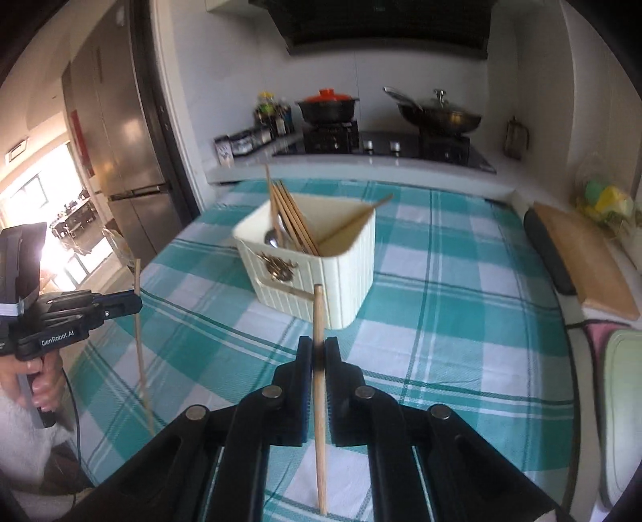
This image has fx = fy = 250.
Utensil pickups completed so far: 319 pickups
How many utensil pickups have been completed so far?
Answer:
319 pickups
What depth would a depth sensor at the camera report for the spot at pixel (238, 392)? (Unit: metres) Digits only.
Answer:
0.273
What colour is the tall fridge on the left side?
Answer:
Silver-grey
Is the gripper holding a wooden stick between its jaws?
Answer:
Yes, it is
Length of the straight line joining the spot at pixel (484, 435) and the cream ribbed utensil holder at pixel (349, 273)? (Unit: metres) Digits only.
Answer:
0.251
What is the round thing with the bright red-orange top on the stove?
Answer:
A lidded pot
